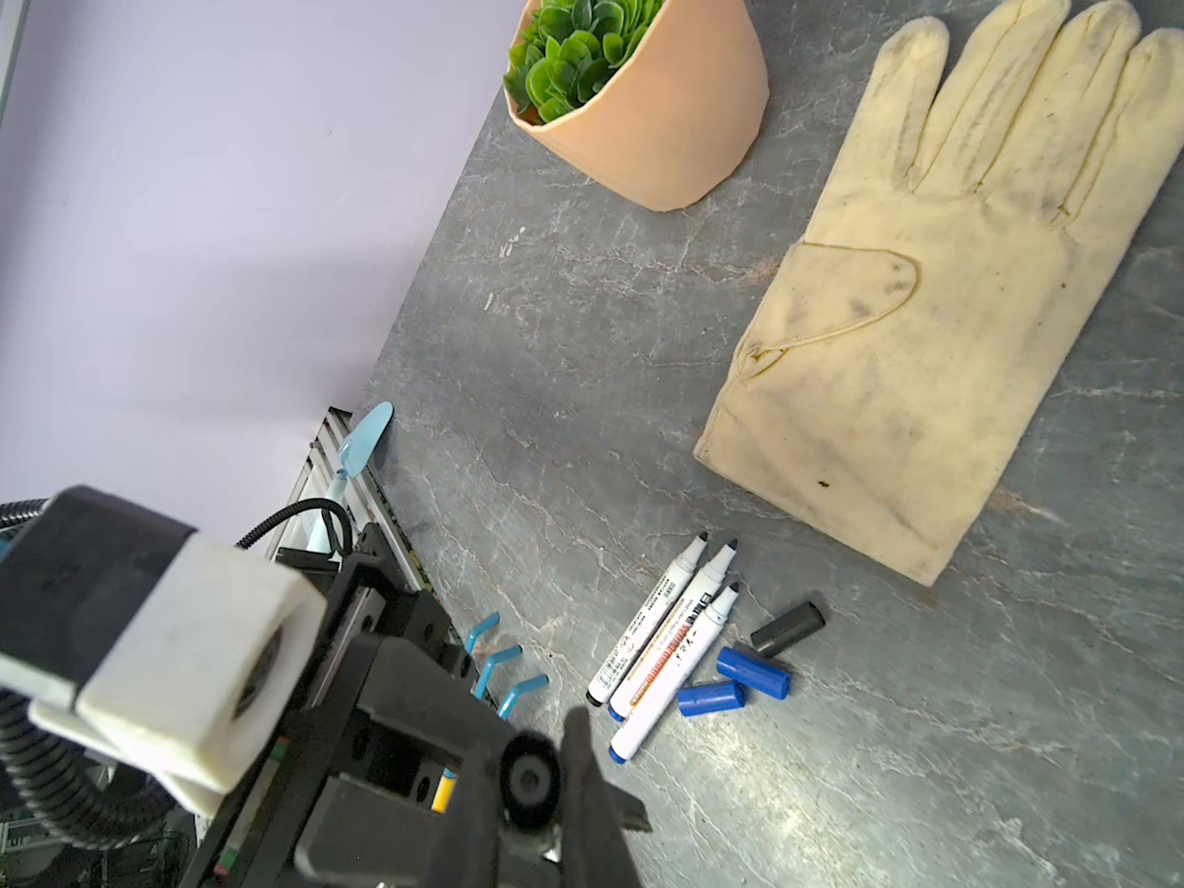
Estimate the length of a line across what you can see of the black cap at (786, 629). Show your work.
True span ≈ 3.5 cm
Edges: (755, 648), (818, 611)
Span in pixels = √((818 - 755)² + (648 - 611)²) = 73 px
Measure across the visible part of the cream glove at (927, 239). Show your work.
True span ≈ 13.3 cm
Edges: (826, 185), (1082, 324)
Span in pixels = √((1082 - 826)² + (324 - 185)²) = 291 px
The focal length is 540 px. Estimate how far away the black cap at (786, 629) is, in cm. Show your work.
Depth = focal length · true span / span in pixels = 540 · 3.5 / 73 = 25.9 cm
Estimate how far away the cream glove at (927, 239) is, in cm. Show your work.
Depth = focal length · true span / span in pixels = 540 · 13.3 / 291 = 24.7 cm
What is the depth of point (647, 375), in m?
0.376
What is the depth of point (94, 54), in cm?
46.7
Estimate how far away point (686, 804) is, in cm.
29.9
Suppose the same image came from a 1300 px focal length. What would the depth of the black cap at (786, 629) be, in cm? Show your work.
Depth = focal length · true span / span in pixels = 1300 · 3.5 / 73 = 62.3 cm
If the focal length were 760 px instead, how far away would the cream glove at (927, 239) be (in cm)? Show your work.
Depth = focal length · true span / span in pixels = 760 · 13.3 / 291 = 34.7 cm
